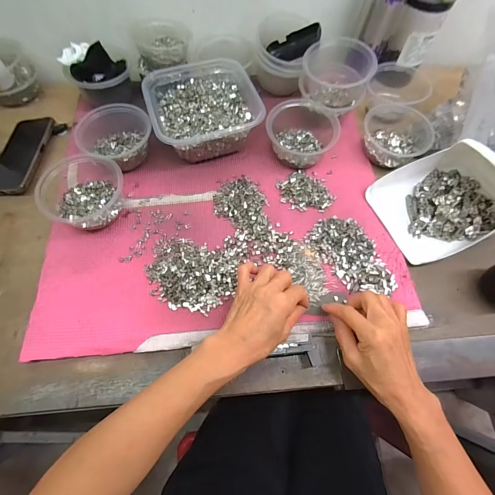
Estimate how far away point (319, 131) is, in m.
0.477
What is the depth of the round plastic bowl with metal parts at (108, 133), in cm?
49.2
